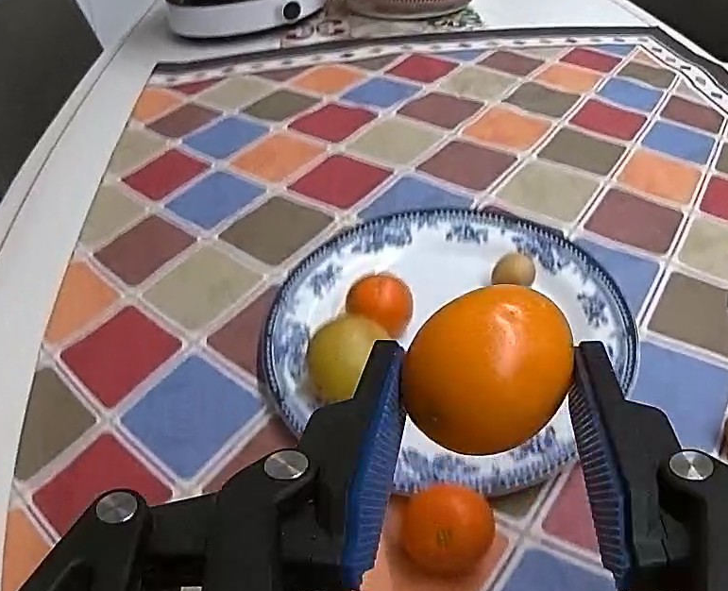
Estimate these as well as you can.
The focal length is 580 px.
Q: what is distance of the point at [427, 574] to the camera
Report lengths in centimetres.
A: 24.7
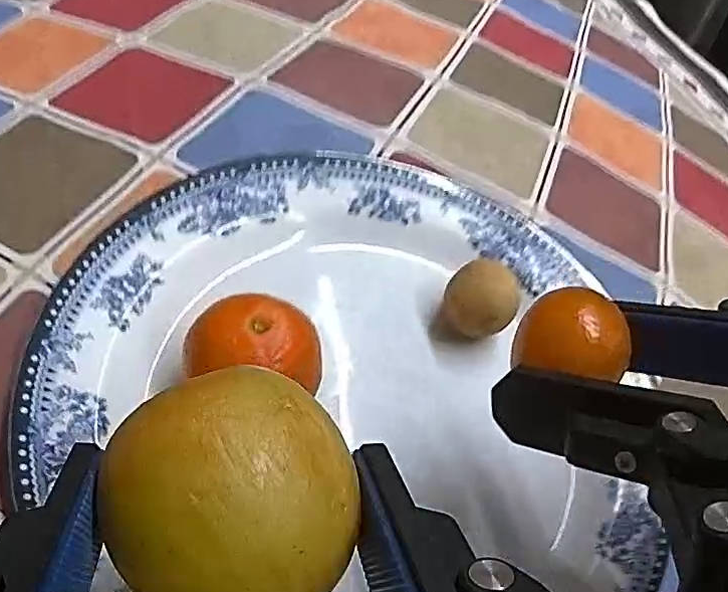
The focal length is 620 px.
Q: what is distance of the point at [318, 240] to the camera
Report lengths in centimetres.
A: 22.8
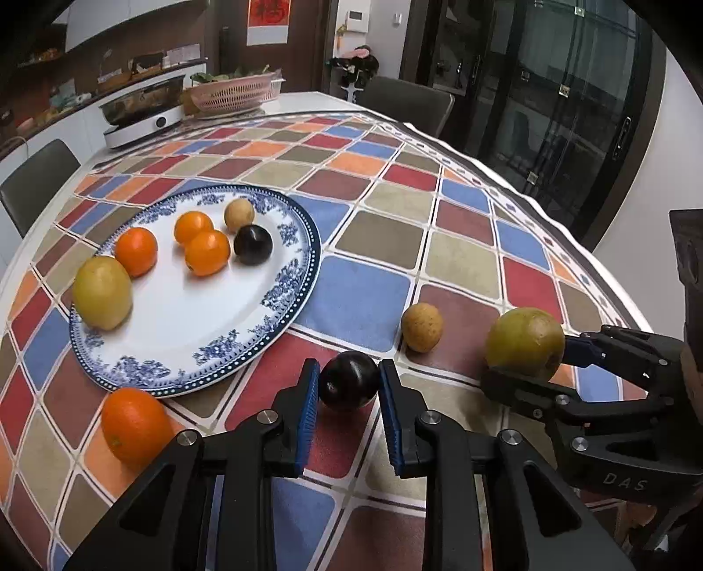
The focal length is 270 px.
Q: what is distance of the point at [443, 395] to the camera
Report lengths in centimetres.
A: 14.0
